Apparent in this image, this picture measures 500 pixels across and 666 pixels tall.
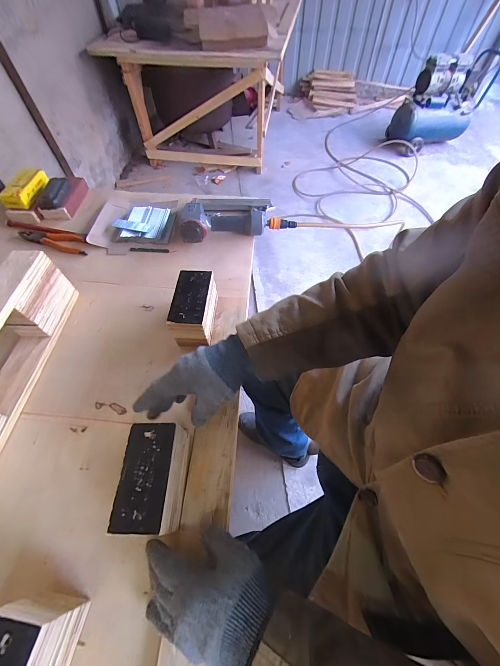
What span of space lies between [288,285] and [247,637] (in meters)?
1.249

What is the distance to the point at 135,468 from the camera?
1.091ft

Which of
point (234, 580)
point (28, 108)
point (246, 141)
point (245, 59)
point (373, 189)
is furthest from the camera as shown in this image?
point (246, 141)

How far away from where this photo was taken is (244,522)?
88.0cm

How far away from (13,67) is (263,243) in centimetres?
114.6

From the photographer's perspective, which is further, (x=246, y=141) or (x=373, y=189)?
(x=246, y=141)

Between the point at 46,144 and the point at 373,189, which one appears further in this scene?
the point at 373,189

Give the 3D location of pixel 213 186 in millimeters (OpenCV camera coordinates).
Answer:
(-228, -912, 1729)

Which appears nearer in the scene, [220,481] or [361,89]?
[220,481]

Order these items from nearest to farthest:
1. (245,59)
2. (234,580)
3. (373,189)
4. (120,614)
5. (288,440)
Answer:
(234,580) < (120,614) < (288,440) < (245,59) < (373,189)

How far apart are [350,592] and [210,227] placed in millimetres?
674

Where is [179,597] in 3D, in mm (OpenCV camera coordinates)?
(-67, 251, 264)

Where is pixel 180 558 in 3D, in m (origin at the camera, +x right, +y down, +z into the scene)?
(-0.074, 0.238, 0.294)

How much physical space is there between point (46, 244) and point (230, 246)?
1.423 ft

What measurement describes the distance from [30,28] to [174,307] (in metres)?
1.425

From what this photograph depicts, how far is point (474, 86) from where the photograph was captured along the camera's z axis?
1.768 meters

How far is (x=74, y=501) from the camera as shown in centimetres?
38.9

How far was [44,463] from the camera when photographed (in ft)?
1.361

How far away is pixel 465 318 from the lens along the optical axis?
0.217 m

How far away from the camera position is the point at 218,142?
1893mm

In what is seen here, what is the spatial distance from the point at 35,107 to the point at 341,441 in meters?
1.625

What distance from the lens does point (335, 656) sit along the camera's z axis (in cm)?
22.7

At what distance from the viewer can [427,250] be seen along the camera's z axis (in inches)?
10.83
